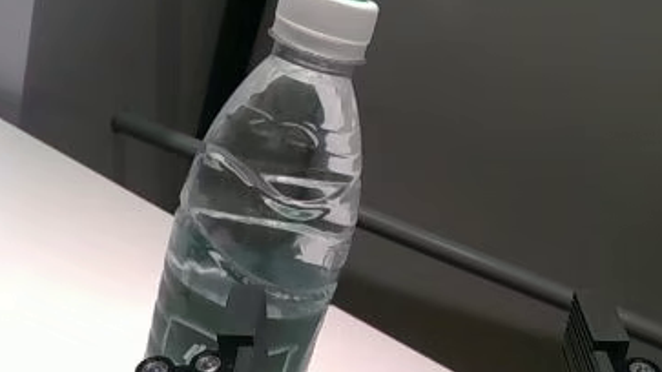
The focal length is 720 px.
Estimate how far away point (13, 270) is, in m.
0.415
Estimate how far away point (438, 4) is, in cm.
82.5
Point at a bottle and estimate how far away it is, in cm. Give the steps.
Pixel: (261, 268)
Opposite edges: (182, 189), (348, 245)
Size in pixels = √((348 - 182)² + (245 - 189)²) = 175 px
Physical size ≈ 5.6 cm
Depth = focal length · physical size / size in pixels = 720 · 5.6 / 175 = 23.0 cm
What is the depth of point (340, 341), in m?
0.456
